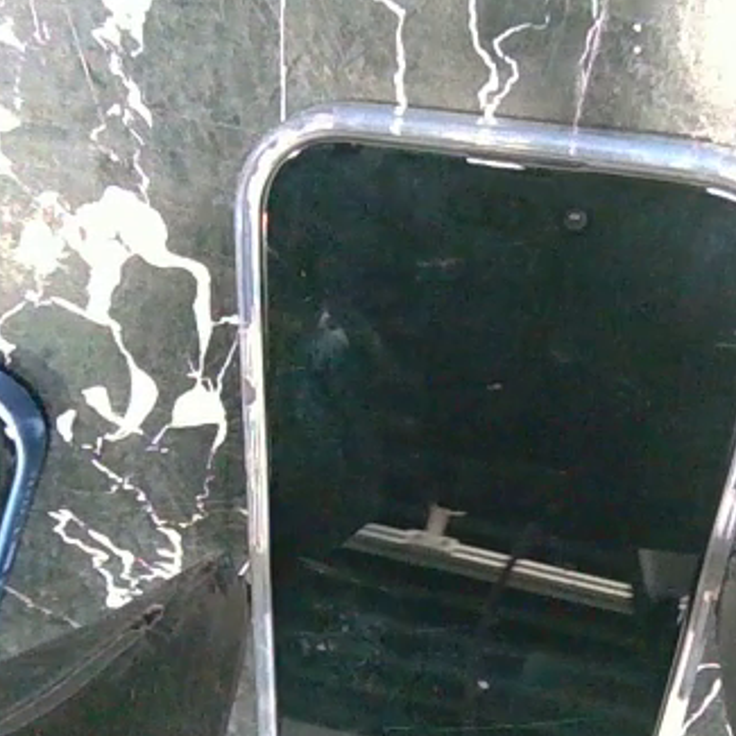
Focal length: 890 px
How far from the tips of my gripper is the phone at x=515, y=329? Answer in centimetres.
4.3 centimetres
